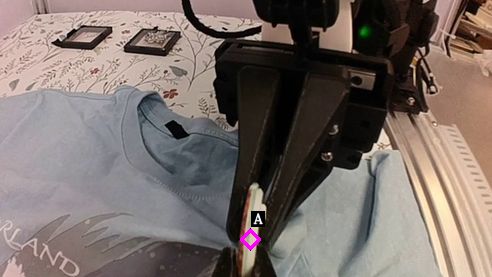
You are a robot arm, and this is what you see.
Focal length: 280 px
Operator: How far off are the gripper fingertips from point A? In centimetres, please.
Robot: ~1.9 cm
